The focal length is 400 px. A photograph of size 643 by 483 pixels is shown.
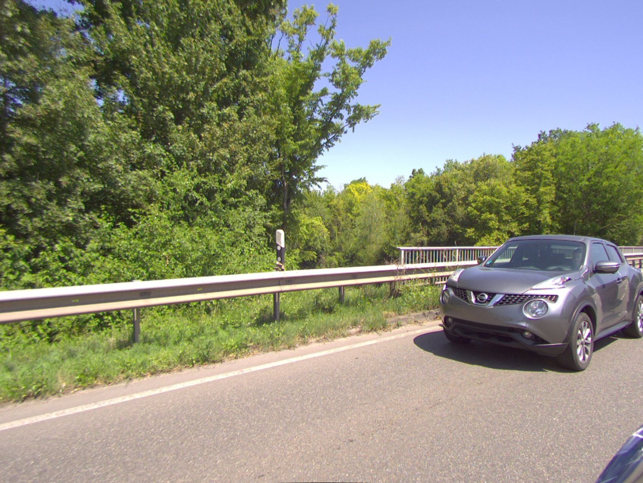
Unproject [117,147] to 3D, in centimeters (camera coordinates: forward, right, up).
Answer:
(795, -406, 179)

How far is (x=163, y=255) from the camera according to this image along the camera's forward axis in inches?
314

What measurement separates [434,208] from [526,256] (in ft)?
139

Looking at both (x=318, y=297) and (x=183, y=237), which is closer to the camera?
(x=318, y=297)

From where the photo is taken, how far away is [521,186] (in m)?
40.3

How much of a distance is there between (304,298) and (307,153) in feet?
34.4

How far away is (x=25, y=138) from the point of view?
575 cm

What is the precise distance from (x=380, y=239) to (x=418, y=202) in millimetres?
6820

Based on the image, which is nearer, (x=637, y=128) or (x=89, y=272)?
(x=89, y=272)

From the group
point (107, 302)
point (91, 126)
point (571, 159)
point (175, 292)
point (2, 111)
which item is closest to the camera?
point (107, 302)

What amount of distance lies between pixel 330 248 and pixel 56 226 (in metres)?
58.1

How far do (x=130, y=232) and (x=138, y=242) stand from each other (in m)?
0.78

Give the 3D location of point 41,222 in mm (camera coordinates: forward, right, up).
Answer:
(6205, -4332, 283)

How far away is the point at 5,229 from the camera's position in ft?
20.8

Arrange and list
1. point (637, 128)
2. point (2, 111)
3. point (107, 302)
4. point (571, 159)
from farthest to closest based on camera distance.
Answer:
point (637, 128) → point (571, 159) → point (2, 111) → point (107, 302)

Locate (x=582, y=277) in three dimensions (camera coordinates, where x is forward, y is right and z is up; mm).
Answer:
(5303, 3484, -468)

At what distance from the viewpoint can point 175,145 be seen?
26.5ft

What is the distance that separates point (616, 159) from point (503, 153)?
16.3 m

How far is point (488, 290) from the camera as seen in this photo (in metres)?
4.96

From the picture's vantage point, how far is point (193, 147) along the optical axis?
8498 millimetres

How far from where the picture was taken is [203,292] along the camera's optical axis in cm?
505

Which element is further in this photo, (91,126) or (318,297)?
(91,126)

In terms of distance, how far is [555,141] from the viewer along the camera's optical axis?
52.5 meters
